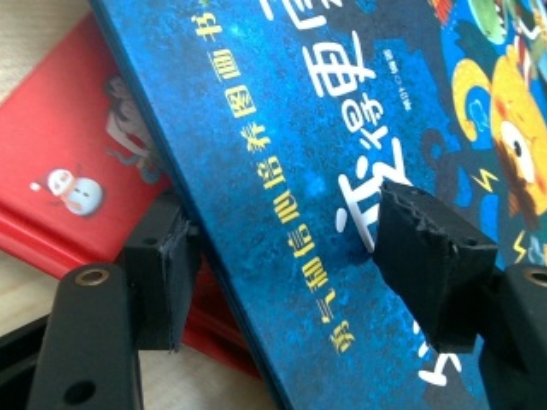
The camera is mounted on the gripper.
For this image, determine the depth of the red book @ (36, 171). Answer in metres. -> 0.087 m
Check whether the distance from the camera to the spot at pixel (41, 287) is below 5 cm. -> no
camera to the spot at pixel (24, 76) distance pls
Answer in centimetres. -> 9.7 cm
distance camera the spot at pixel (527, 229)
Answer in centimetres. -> 18.7 cm
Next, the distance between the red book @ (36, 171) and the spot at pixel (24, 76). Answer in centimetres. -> 3.1 cm
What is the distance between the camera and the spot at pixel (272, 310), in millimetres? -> 84 mm
